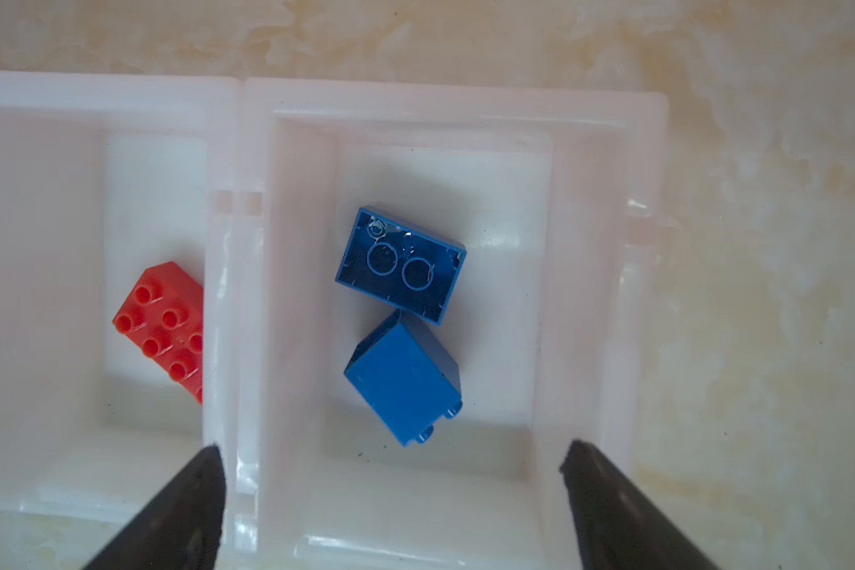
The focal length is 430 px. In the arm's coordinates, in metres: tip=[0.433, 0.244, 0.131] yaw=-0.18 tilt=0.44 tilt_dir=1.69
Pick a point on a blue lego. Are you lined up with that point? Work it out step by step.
Blue lego: pixel (403, 264)
Going straight down, the gripper lands at: (416, 348)
Error right in the picture ~ -0.007 m
Error up in the picture ~ 0.030 m
Picture right, in the arm's axes = (cos(yaw), sin(yaw)) = (cos(-0.18), sin(-0.18)) = (0.984, -0.179)
Picture up, in the arm's axes = (-sin(yaw), cos(yaw)) = (0.179, 0.984)
Move = error right * picture right + error up * picture up = -0.007 * (0.984, -0.179) + 0.030 * (0.179, 0.984) = (-0.002, 0.031) m
New position = tip + move = (0.433, 0.244) + (-0.002, 0.031) = (0.431, 0.275) m
Distance to move = sqrt((-0.002)**2 + 0.031**2) = 0.031 m
Lined up (within 0.02 m)? 0.031 >= 0.02, so no
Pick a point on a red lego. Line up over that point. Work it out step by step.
Red lego: pixel (158, 318)
Going straight down, the gripper lands at: (416, 348)
Error right in the picture ~ -0.120 m
Error up in the picture ~ 0.006 m
Picture right, in the arm's axes = (cos(yaw), sin(yaw)) = (cos(-0.18), sin(-0.18)) = (0.984, -0.179)
Picture up, in the arm's axes = (-sin(yaw), cos(yaw)) = (0.179, 0.984)
Move = error right * picture right + error up * picture up = -0.120 * (0.984, -0.179) + 0.006 * (0.179, 0.984) = (-0.117, 0.027) m
New position = tip + move = (0.433, 0.244) + (-0.117, 0.027) = (0.316, 0.271) m
Distance to move = sqrt((-0.117)**2 + 0.027**2) = 0.120 m
Lined up before moving (within 0.02 m)? 0.120 >= 0.02, so no
